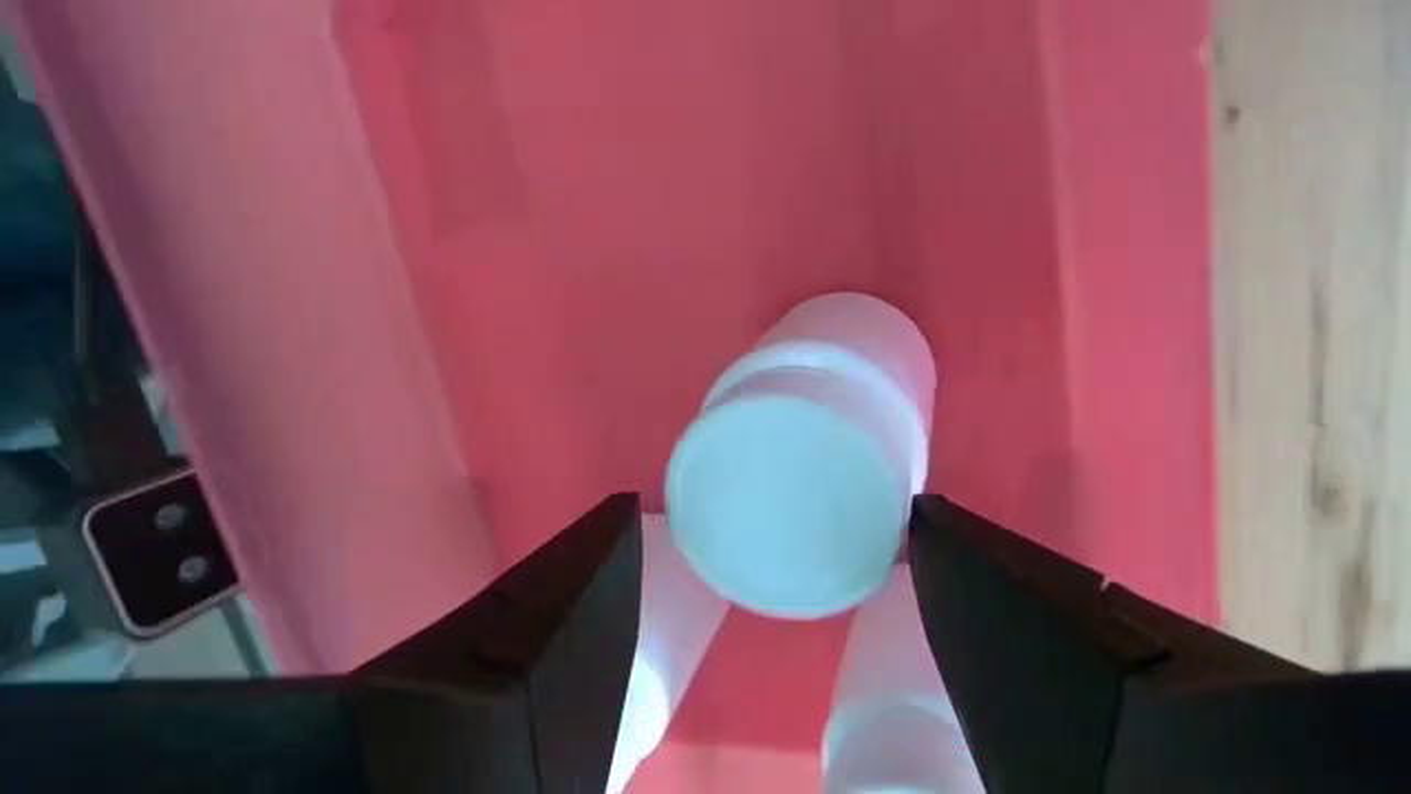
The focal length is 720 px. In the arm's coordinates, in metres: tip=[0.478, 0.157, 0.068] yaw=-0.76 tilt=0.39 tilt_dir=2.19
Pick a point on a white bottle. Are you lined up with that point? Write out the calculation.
White bottle: pixel (799, 468)
Where the gripper would land: (783, 519)
Offset right in the image ≈ 0.003 m
Offset up in the image ≈ 0.010 m
Image right, in the arm's axes = (cos(yaw), sin(yaw)) = (cos(-0.76), sin(-0.76)) = (0.725, -0.689)
Image up, in the arm's axes = (-sin(yaw), cos(yaw)) = (0.689, 0.725)
Move = offset right × image right + offset up × image up = 0.003 × (0.725, -0.689) + 0.010 × (0.689, 0.725) = (0.009, 0.005) m
Goal = tip + move = (0.478, 0.157) + (0.009, 0.005) = (0.487, 0.162) m
Distance to move = √(0.009² + 0.005²) = 0.010 m
Lined up (within 0.02 m)? 0.010 < 0.02, so yes
